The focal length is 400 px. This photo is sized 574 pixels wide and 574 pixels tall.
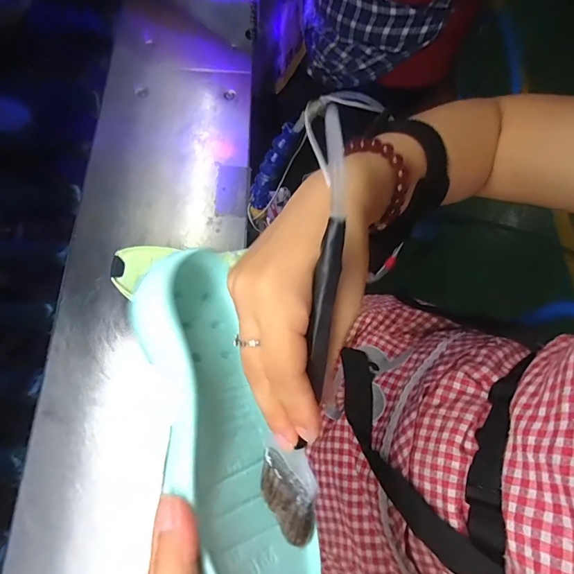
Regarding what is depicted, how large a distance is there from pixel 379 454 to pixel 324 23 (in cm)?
80.6

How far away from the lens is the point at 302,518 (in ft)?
0.709

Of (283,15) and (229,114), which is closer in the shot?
(229,114)

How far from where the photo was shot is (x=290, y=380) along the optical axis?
17.6 centimetres

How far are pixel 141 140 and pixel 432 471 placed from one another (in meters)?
0.594

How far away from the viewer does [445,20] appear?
0.689 metres

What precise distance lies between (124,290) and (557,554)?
45.7cm

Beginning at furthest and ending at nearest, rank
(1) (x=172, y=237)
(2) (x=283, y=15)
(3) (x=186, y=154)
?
1. (2) (x=283, y=15)
2. (3) (x=186, y=154)
3. (1) (x=172, y=237)

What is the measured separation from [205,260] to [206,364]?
0.067 m

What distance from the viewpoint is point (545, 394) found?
260mm

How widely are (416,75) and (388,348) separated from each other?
1.889 feet

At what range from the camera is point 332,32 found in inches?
30.91

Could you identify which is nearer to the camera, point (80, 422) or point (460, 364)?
point (460, 364)

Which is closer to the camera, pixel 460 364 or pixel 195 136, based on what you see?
pixel 460 364

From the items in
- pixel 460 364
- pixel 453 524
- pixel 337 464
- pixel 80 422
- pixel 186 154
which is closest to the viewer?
pixel 453 524

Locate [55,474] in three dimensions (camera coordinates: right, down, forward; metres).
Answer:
(-0.256, 0.207, 0.442)

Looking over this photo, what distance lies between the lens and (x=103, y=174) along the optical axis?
59.3 centimetres

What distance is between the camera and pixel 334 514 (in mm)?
417

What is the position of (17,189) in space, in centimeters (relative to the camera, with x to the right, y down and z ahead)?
(-42.6, -15.4, 63.2)

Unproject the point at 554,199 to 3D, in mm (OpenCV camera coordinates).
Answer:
(180, -59, 269)

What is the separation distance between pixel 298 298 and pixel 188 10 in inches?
32.57

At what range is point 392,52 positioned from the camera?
0.729 meters

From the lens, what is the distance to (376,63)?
2.444 feet
